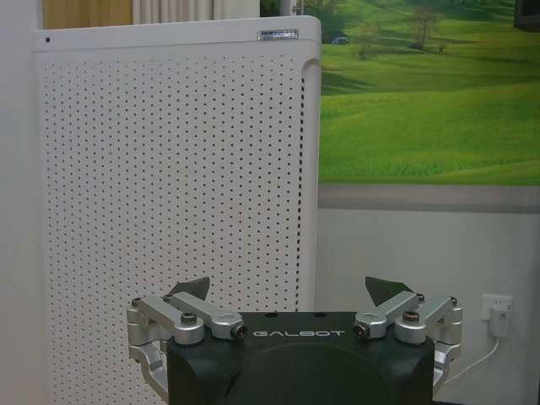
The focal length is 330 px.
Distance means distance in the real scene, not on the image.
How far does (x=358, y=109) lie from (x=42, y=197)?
88.9cm

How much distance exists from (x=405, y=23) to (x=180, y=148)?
850mm

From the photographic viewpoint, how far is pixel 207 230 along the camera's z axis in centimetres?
60.6

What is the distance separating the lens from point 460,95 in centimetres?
100.6

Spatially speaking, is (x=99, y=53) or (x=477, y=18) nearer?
(x=99, y=53)

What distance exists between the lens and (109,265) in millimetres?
645

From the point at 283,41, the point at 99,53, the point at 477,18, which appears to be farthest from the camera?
the point at 477,18

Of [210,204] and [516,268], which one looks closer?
[210,204]

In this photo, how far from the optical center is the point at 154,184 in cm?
61.6

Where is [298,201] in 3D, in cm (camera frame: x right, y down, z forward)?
(4.7, -1.2, 57.9)

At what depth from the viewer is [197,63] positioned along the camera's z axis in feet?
1.93

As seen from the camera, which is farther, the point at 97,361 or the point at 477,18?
the point at 477,18

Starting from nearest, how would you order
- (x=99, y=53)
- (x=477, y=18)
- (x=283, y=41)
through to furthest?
1. (x=283, y=41)
2. (x=99, y=53)
3. (x=477, y=18)

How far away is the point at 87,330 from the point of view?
0.66m

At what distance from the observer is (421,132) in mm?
1034

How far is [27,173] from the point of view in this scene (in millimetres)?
706

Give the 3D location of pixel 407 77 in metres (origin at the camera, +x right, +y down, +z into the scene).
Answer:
(0.427, -0.409, 1.027)

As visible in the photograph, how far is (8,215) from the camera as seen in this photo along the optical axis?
2.373ft

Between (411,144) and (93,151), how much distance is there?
0.89 m

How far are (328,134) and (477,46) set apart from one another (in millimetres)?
507

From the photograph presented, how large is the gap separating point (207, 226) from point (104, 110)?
0.30m

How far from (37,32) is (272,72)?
472mm

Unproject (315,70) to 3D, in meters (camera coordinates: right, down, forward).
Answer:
(0.078, -0.239, 0.572)
